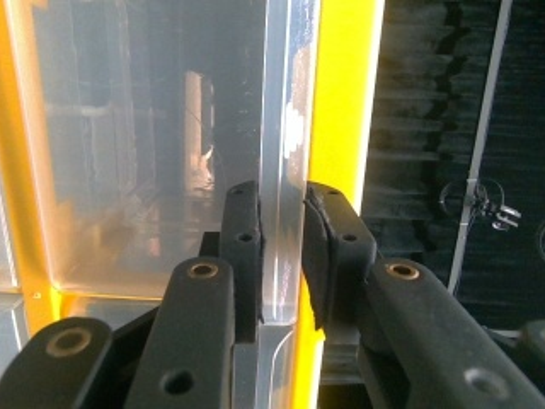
**Who's farther from the camera here, the yellow frame bar at (x=343, y=103) or the spot at pixel (x=62, y=268)?**
spot at pixel (x=62, y=268)

**Who's farther from the camera here, the spot at pixel (x=448, y=152) or the spot at pixel (x=358, y=63)?**
spot at pixel (x=448, y=152)

**Who's farther from the camera here, the spot at pixel (x=402, y=232) or the spot at pixel (x=406, y=297)?**
spot at pixel (x=402, y=232)

